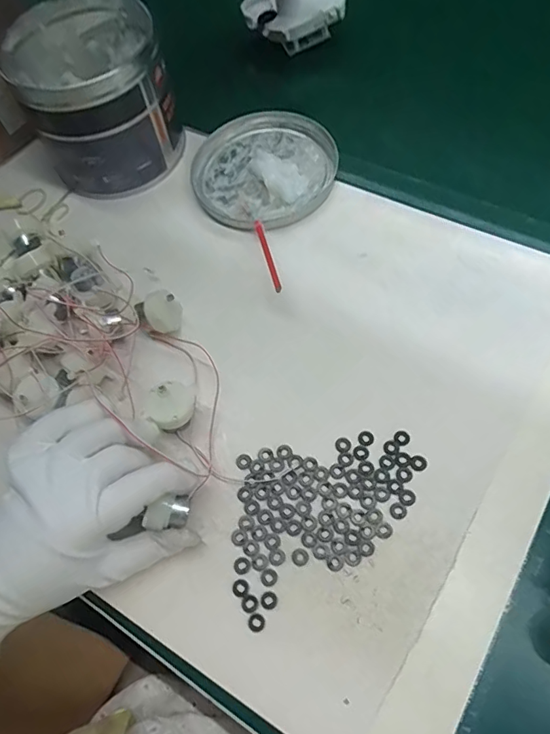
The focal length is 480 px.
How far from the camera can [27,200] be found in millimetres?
468

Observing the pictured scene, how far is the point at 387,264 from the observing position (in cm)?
39.5

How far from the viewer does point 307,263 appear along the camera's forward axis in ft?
1.31

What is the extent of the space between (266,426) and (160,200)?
242 mm

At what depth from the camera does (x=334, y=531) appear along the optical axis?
0.991 ft

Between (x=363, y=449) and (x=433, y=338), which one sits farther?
(x=433, y=338)

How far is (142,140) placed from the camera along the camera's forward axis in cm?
42.9

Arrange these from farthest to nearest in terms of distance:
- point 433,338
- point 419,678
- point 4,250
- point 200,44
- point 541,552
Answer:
point 200,44 > point 4,250 > point 433,338 > point 541,552 > point 419,678

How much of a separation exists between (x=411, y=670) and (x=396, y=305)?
247 mm

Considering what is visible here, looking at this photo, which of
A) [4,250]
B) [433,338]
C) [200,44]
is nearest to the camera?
[433,338]

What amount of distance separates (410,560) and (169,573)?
151 mm

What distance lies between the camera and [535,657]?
0.858 ft

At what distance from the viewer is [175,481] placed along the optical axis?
28.9 cm

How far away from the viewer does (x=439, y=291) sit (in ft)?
1.25

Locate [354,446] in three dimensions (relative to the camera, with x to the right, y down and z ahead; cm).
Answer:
(5.5, 5.5, 32.7)

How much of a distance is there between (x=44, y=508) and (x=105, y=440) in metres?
0.05

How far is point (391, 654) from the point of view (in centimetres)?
26.6

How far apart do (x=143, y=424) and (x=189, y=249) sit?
0.558 ft

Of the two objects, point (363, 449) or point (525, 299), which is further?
point (525, 299)

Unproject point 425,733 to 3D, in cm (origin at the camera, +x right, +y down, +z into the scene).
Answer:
(8.2, 19.9, 24.7)

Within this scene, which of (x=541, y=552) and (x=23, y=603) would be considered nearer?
(x=23, y=603)

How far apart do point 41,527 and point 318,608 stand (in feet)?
0.55

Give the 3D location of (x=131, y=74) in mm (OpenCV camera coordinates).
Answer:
(-111, -224, 392)
